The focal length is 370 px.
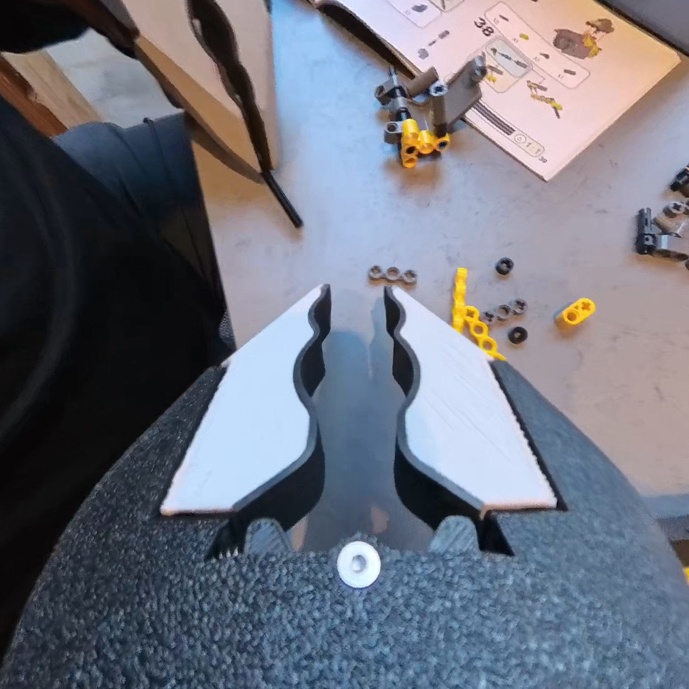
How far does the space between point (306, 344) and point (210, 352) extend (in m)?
0.223

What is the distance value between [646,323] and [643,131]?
0.114m

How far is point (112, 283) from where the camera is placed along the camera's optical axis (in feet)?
0.716

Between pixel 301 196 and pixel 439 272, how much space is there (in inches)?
3.21

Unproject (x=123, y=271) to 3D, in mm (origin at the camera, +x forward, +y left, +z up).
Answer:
(230, 134, 46)

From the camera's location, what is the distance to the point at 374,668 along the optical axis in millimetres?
44

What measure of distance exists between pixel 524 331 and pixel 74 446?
0.222 m

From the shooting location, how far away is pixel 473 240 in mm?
178

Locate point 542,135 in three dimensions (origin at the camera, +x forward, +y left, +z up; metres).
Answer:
(0.191, -0.108, 0.115)

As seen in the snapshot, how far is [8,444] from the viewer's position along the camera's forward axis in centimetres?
16.3

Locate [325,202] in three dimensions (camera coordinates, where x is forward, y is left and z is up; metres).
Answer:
(0.188, 0.009, 0.074)

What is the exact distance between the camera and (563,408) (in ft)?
0.507

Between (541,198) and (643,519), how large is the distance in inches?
6.64

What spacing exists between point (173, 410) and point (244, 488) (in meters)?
0.028

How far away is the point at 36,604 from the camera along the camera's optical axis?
5.5 centimetres

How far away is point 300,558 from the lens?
5.4 centimetres

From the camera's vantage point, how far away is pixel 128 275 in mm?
233

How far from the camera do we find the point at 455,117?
18.2 centimetres
